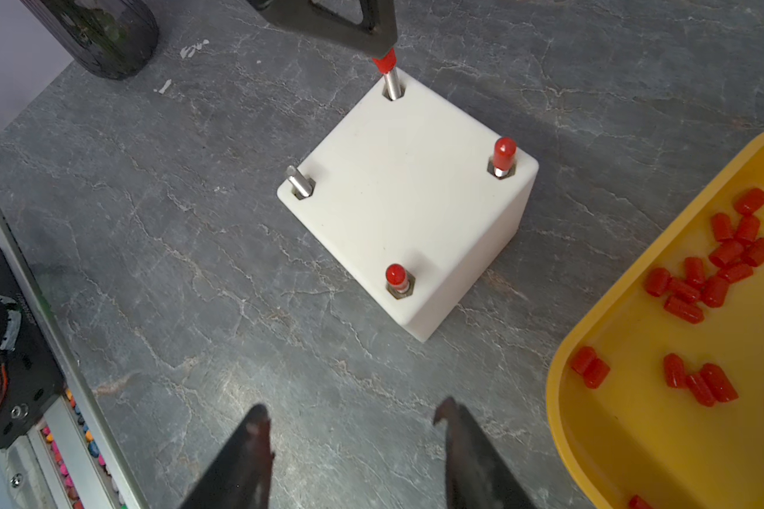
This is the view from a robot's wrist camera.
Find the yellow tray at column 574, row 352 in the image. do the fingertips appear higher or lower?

lower

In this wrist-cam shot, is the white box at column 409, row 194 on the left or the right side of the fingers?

right

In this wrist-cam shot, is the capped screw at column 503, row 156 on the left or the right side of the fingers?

right

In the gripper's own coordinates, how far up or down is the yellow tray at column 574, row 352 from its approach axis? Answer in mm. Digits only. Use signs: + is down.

74

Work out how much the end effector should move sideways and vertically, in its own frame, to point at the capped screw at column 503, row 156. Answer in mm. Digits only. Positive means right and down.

(73, -21)

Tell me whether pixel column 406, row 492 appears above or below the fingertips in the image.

below

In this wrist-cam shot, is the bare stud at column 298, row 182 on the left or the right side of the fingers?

left

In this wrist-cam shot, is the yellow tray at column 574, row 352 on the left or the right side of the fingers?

right

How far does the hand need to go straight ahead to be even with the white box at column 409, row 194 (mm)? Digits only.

135

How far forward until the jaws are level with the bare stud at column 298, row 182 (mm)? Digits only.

145

